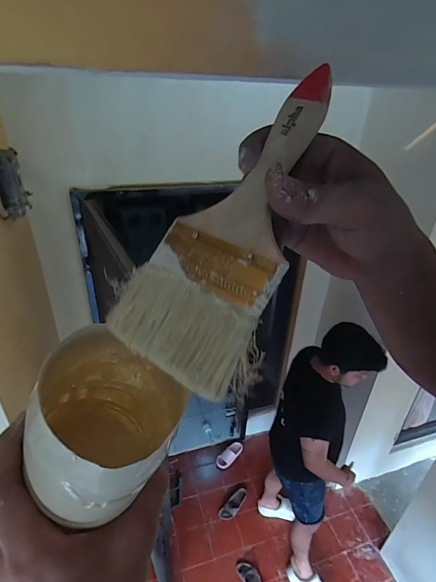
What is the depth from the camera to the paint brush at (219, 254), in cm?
17.9
